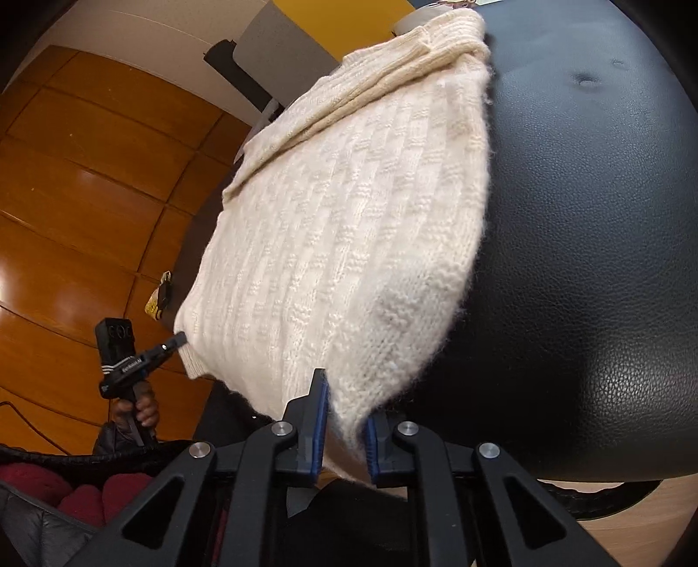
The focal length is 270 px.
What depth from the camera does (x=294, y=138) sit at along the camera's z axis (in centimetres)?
28.4

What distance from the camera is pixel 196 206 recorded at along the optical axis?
4.077 feet

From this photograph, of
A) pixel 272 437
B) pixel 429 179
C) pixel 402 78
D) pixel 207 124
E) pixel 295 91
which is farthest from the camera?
pixel 207 124

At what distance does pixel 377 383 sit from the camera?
10.2cm

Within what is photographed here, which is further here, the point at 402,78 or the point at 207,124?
the point at 207,124

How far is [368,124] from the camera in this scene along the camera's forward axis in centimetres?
19.1

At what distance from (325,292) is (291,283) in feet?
0.13

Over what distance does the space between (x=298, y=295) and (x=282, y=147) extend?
243 mm

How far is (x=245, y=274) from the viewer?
0.825 ft

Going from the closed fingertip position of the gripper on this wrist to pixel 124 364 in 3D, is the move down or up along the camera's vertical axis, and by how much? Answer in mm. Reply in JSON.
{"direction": "down", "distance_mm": 48}

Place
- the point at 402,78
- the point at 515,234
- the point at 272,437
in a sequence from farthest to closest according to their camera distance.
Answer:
the point at 402,78 > the point at 515,234 > the point at 272,437

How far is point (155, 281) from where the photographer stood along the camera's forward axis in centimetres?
108.3

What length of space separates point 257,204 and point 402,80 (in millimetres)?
216

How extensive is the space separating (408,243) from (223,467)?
0.384ft

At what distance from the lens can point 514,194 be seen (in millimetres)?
105

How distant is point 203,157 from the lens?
1.25m

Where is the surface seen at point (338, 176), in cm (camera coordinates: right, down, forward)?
(-0.4, -9.6, 19.1)

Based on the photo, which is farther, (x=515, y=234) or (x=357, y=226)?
(x=357, y=226)

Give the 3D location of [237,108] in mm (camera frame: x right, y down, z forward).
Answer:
(-677, -1236, 1284)

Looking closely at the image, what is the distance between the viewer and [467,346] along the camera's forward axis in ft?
0.34

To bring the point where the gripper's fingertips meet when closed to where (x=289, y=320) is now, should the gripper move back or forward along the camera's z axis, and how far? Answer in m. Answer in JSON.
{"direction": "forward", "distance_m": 0.042}

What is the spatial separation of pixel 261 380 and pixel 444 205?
16.7cm

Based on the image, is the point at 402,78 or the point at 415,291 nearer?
the point at 415,291

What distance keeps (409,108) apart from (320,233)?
120 millimetres

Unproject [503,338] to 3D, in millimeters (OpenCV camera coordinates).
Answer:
(64, 14, 95)

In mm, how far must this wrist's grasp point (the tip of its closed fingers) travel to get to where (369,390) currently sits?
29

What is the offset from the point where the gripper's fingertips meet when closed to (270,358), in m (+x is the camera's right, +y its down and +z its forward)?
(-0.053, 0.003, 0.052)
